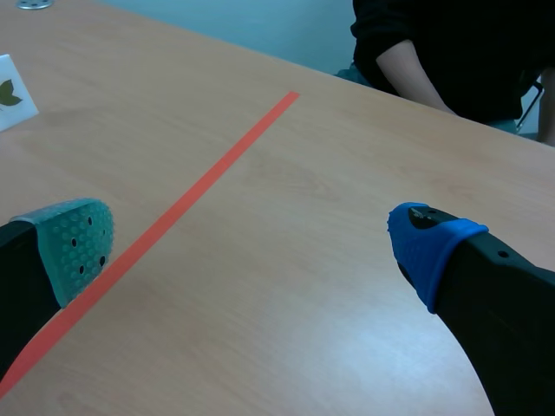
What depth would a depth sensor at the camera report for pixel 72,86 in cm? Just the number.
56.9

What depth would a depth sensor at the camera report for pixel 212,328 in cm? Just the number.
32.0

What depth would a depth sensor at the camera report for pixel 386,395 in cm? Just the number.
29.1

What depth would a depth sensor at the camera report for pixel 282,23 in cm? Just the number.
102.1

What depth would a depth sensor at the camera report for pixel 531,166 in cm? Just the number.
50.6

What depth would a depth sensor at the camera report for pixel 259,57 in cm? Just the number.
66.7

Tell me how far it is between pixel 259,57 and pixel 72,86. Measure in cm. Just the number.
33.9

